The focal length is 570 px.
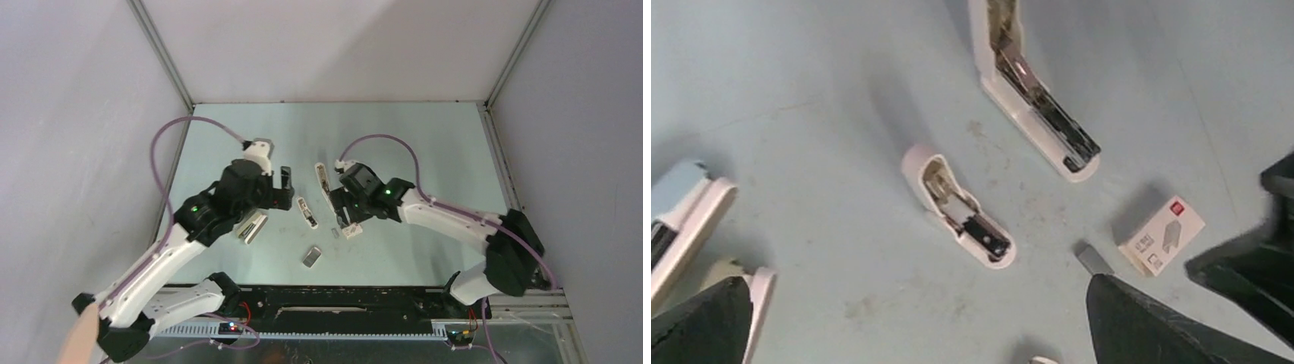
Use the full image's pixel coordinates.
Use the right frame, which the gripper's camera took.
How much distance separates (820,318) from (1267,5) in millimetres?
416

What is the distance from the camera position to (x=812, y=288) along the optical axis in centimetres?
36.5

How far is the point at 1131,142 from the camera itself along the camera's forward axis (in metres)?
0.43

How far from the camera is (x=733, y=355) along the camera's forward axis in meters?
0.13

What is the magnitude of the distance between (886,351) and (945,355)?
0.04 m

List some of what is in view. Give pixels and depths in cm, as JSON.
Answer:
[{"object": "stapler", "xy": [982, 234], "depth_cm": 37.8}]

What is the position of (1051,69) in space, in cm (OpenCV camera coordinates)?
(5.6, -8.1, 42.8)

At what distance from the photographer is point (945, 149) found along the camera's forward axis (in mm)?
401

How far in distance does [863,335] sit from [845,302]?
0.03 metres

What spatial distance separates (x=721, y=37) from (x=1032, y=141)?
22.6 centimetres

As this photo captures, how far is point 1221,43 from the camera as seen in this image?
0.46 meters

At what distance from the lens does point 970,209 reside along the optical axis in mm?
378

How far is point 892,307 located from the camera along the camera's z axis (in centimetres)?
37.3

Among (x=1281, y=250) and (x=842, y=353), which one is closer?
(x=1281, y=250)

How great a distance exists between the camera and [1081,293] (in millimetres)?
402

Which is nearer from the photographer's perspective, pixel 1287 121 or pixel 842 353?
pixel 842 353

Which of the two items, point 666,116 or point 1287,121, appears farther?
point 1287,121

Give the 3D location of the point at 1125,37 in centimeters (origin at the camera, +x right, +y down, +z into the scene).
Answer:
(11.3, -10.7, 44.5)
